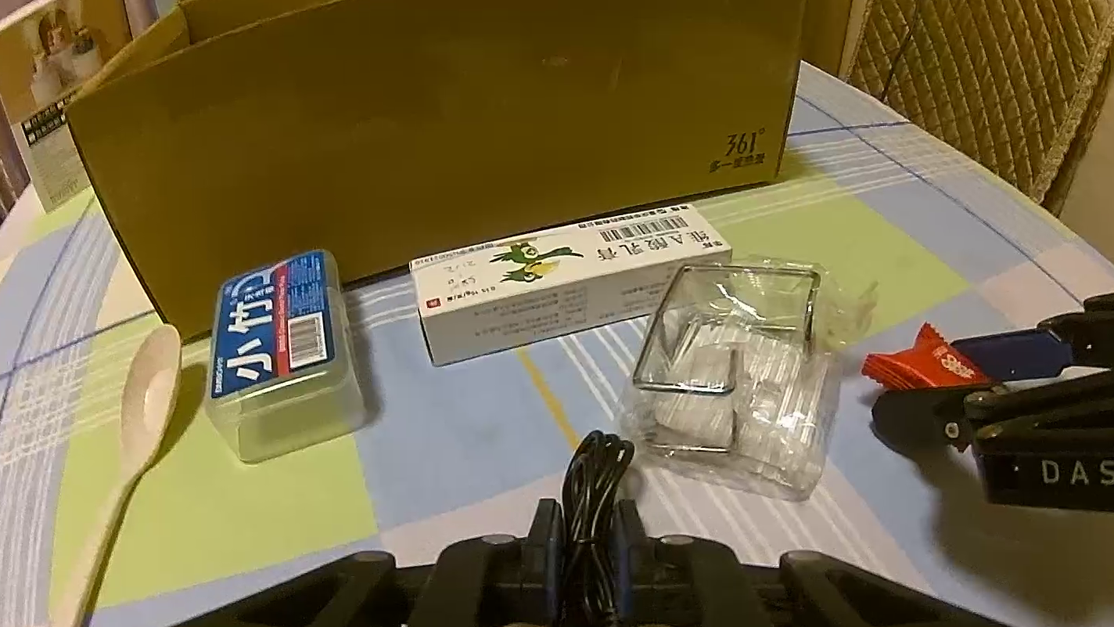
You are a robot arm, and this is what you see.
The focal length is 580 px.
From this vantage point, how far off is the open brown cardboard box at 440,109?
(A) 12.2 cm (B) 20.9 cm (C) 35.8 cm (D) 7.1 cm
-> B
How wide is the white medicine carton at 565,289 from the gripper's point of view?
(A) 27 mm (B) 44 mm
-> B
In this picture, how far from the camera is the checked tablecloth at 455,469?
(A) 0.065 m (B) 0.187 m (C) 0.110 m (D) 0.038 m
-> B
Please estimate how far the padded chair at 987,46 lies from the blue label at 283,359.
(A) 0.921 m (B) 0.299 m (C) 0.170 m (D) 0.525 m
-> A
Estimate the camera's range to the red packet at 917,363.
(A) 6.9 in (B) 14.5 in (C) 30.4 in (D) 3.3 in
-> A
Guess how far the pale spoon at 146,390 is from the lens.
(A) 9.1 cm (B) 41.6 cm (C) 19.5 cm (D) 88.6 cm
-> C
